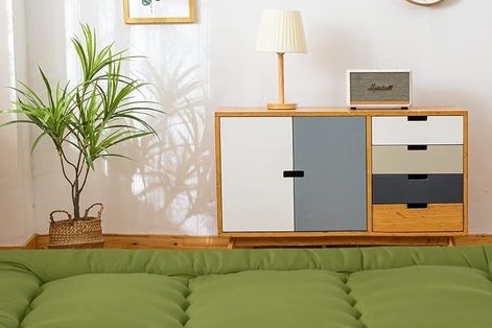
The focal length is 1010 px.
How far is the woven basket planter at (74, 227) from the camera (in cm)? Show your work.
Opposite edges: (48, 228), (102, 228)
Real size ≈ 24.0 cm
Size in the image = 102 − 48 = 54 px
Distance = focal length × real size ÷ size in the image = 1010 × 24.0 ÷ 54 = 448.9 cm
